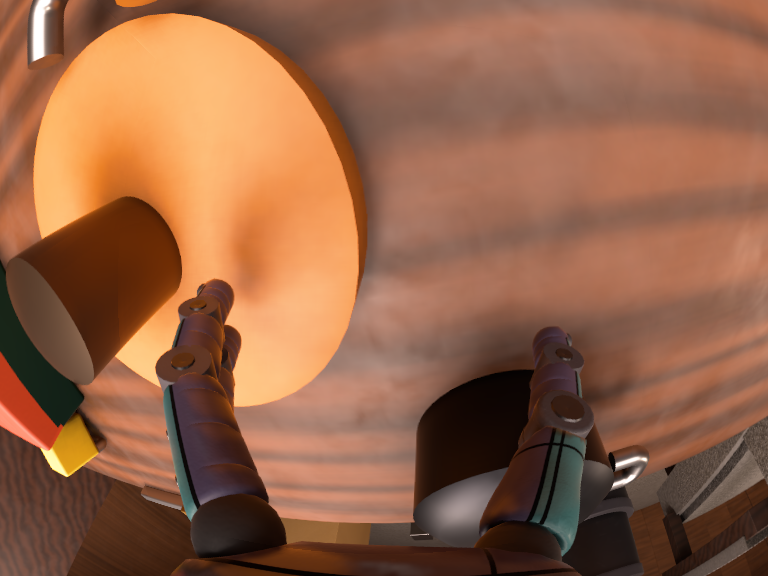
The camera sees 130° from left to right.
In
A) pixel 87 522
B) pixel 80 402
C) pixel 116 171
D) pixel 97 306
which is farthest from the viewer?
pixel 87 522

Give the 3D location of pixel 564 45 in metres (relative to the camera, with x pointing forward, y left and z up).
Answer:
(0.077, -0.057, 0.077)

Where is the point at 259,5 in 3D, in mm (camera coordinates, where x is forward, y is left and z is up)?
(79, 41, 93)

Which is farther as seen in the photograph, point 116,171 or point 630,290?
point 630,290

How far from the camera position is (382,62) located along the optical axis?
88mm

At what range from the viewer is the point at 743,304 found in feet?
0.368

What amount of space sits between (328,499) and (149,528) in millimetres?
2289

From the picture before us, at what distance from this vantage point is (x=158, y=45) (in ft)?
0.219

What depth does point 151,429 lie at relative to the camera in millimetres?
217

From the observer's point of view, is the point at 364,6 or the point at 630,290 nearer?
the point at 364,6

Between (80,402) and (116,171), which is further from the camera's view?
(80,402)

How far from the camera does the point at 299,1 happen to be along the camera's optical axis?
0.078m

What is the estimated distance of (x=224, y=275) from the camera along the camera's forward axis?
0.105 meters

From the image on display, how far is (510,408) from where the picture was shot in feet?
0.412

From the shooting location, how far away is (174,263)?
0.327ft

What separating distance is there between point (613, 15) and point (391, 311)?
14.0cm

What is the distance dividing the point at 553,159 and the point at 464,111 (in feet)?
0.111

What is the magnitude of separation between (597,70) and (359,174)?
0.089 m

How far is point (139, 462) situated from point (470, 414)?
35.9 centimetres

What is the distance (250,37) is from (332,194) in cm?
5.5

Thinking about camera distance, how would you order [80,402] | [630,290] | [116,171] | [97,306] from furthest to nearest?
1. [80,402]
2. [630,290]
3. [116,171]
4. [97,306]

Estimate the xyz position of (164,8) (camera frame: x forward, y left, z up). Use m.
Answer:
(0.077, 0.082, 0.105)

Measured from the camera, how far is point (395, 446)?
0.181m
